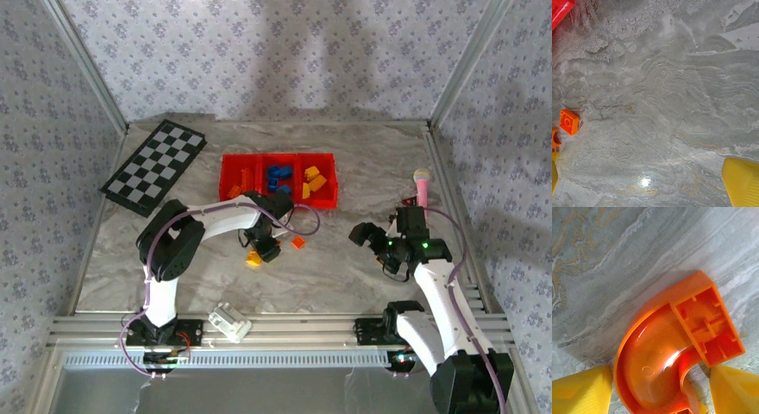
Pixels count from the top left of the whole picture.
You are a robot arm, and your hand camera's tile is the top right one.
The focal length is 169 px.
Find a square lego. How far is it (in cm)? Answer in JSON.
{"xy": [569, 122], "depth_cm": 26.2}
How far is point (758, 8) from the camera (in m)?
0.122
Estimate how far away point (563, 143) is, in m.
0.301
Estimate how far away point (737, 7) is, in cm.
12.8
